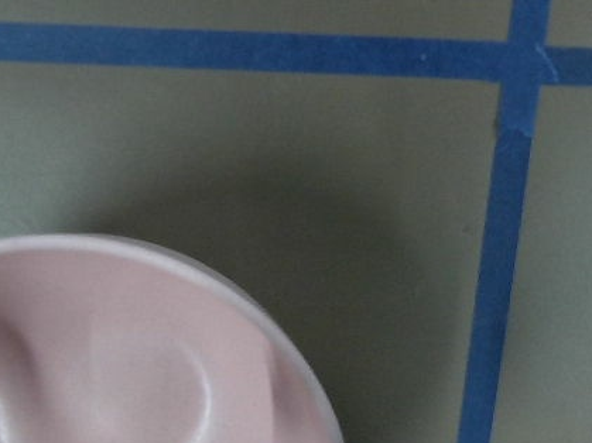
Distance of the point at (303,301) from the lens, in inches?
Approx. 7.4 inches
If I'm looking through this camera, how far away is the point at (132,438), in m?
Approx. 0.187 metres
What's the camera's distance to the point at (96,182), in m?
Approx. 0.179 metres
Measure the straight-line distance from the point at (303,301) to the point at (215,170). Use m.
Approx. 0.045 metres
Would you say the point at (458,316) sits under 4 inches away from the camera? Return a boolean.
False
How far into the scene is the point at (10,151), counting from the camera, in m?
Approx. 0.176 metres
